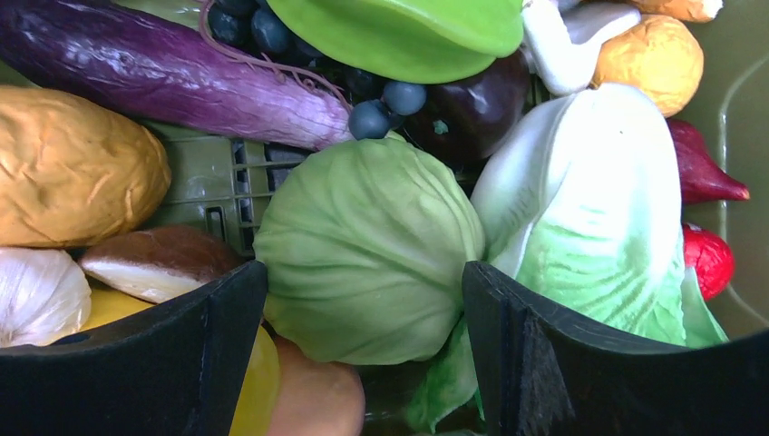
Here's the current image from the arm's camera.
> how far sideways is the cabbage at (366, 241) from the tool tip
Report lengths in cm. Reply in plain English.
The sideways correction needed to align the end effector with the cabbage at (366, 241) is 0.2 cm to the right.
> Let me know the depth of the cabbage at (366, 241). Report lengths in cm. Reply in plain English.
The depth of the cabbage at (366, 241) is 13.6 cm.
